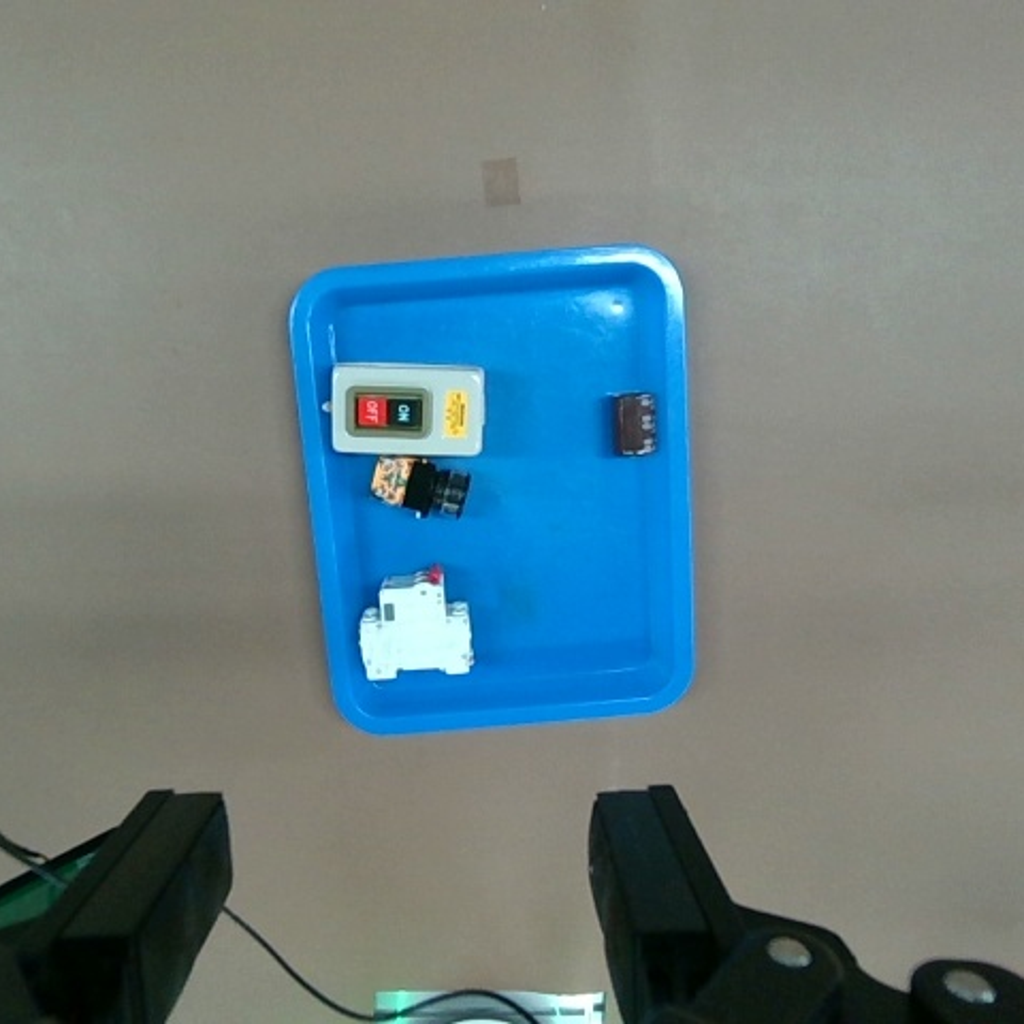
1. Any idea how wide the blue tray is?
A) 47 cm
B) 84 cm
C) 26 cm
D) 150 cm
C) 26 cm
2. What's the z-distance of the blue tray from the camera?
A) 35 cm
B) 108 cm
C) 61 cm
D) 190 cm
C) 61 cm
